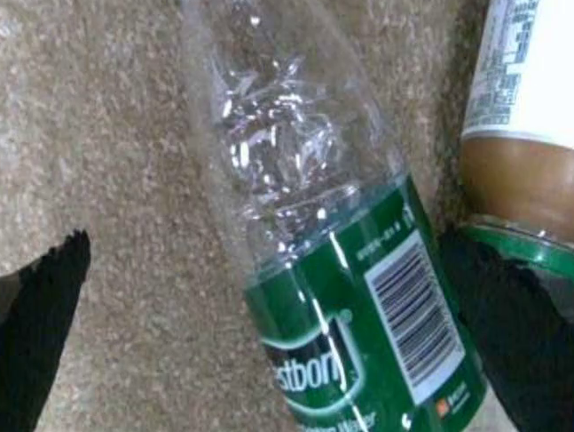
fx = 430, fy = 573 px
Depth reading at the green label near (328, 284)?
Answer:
12.2 cm
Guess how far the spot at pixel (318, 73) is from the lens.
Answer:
13.6 cm
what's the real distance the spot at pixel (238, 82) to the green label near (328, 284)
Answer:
5.3 cm
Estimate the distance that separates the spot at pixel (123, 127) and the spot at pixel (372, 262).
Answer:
10.5 cm
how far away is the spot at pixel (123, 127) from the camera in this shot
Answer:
16.7 cm
